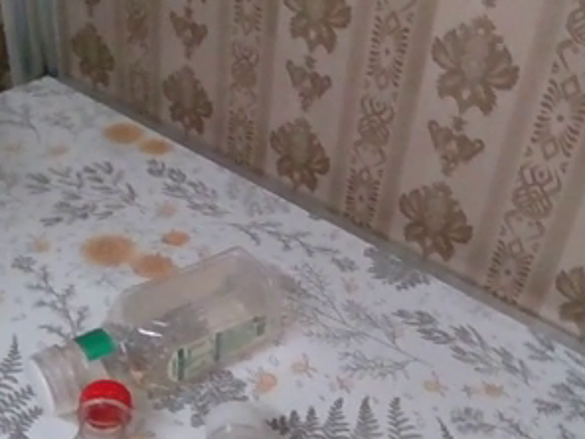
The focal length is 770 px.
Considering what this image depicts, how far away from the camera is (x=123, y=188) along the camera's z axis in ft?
2.21

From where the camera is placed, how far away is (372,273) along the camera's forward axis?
0.61 meters

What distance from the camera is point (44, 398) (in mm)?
445

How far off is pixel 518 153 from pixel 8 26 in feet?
1.87

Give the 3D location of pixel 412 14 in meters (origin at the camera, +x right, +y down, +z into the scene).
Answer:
(0.087, -0.149, 0.573)

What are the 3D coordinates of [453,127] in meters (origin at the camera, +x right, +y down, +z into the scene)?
(0.121, -0.069, 0.590)

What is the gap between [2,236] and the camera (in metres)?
0.61

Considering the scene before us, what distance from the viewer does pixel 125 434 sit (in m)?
0.43

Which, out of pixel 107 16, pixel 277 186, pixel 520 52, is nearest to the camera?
pixel 520 52

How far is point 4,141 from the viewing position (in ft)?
2.36

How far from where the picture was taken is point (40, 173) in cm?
68.1

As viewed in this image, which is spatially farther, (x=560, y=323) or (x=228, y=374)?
(x=560, y=323)

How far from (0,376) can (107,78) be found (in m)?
0.43

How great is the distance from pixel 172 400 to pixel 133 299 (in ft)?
0.23

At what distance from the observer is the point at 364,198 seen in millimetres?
676

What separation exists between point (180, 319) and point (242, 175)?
0.868 ft

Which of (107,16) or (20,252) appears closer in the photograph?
(20,252)

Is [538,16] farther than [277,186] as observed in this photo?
No

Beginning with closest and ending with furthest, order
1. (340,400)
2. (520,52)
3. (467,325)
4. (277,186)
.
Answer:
(340,400), (520,52), (467,325), (277,186)

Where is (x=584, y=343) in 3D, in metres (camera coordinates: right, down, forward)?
(0.213, 0.091, 0.567)

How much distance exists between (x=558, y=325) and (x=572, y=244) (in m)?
0.07

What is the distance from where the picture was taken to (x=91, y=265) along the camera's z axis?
586 mm

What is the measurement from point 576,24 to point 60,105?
1.648ft
